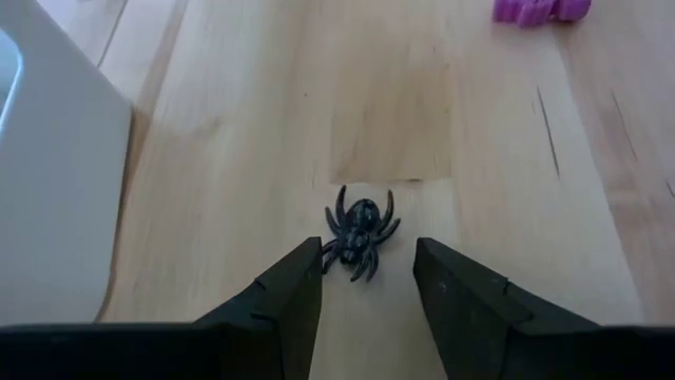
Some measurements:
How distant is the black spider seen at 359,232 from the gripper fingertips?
0.3 inches
